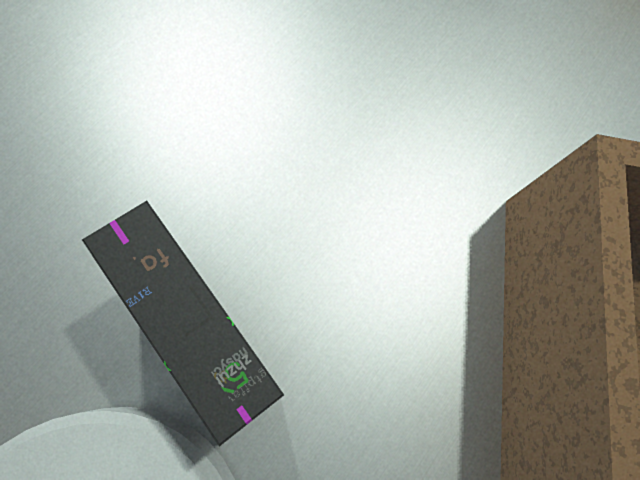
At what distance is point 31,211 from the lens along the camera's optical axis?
0.752 feet

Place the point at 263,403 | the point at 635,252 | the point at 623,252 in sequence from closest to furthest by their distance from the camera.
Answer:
the point at 263,403
the point at 623,252
the point at 635,252

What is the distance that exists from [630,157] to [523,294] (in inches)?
2.95

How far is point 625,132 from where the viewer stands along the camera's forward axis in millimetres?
282

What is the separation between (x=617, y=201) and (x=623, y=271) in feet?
0.091

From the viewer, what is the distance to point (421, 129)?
0.267 m

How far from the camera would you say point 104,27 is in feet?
0.862

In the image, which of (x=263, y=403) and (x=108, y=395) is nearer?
(x=263, y=403)

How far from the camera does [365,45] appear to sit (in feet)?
0.915

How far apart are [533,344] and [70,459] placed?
0.634ft

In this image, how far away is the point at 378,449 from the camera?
216 mm

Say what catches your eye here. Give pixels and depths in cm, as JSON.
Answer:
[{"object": "box", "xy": [183, 322], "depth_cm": 15.2}]

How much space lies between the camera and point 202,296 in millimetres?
155

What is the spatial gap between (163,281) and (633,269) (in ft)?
0.795

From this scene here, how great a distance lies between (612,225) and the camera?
0.177m

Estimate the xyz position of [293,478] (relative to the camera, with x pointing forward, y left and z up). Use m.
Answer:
(0.209, 0.012, -0.106)

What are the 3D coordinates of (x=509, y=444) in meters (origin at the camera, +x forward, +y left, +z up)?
(0.216, -0.087, -0.094)

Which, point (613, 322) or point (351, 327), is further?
point (351, 327)
